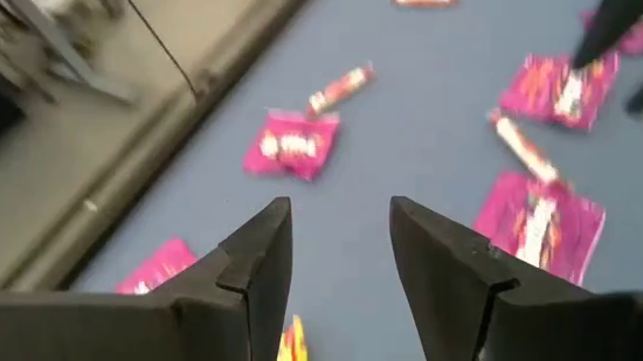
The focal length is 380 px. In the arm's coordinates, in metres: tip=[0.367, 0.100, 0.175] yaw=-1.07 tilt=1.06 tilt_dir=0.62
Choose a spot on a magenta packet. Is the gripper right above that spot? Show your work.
Magenta packet: pixel (540, 222)
Going straight down, the gripper lands at: (377, 359)
Offset right in the picture ≈ 0.125 m
Offset up in the picture ≈ 0.080 m
Picture right, in the arm's axes = (cos(yaw), sin(yaw)) = (cos(-1.07), sin(-1.07)) = (0.480, -0.877)
Picture up, in the arm's axes = (-sin(yaw), cos(yaw)) = (0.877, 0.480)
Move = offset right × picture right + offset up × picture up = 0.125 × (0.480, -0.877) + 0.080 × (0.877, 0.480) = (0.130, -0.071) m
Target = tip + move = (0.367, 0.100) + (0.130, -0.071) = (0.497, 0.029) m
Length of the move = √(0.130² + (-0.071)²) = 0.148 m
Lined up (within 0.02 m)? 0.148 ≥ 0.02, so no
